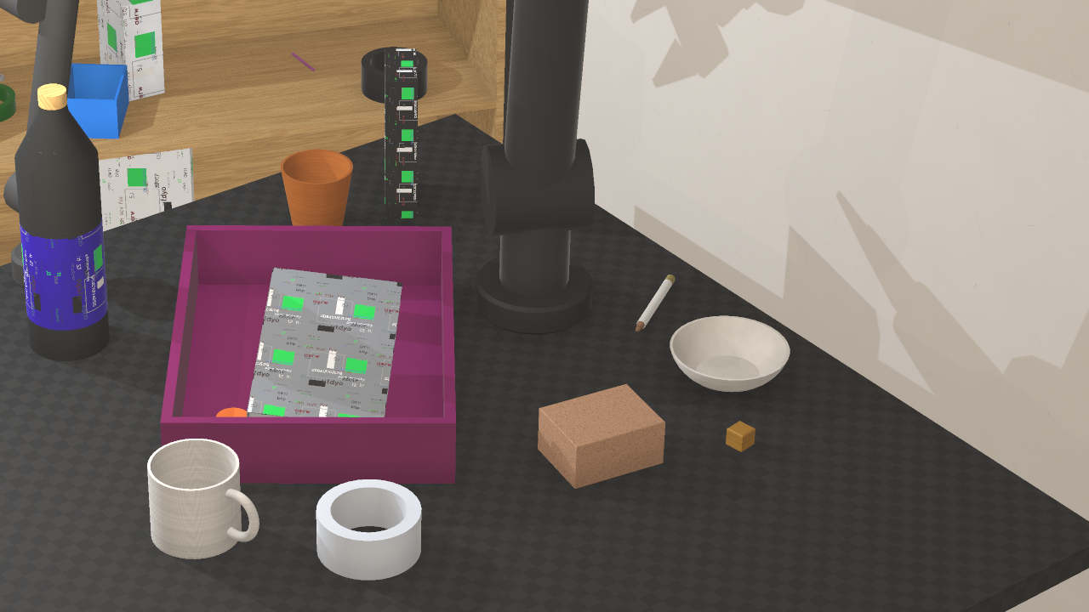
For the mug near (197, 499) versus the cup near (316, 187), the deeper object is the cup.
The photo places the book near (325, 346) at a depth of 300 centimetres.
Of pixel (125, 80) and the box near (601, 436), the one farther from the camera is pixel (125, 80).
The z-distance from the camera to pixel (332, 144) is 474 centimetres.
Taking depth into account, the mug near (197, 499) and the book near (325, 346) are 30 centimetres apart.
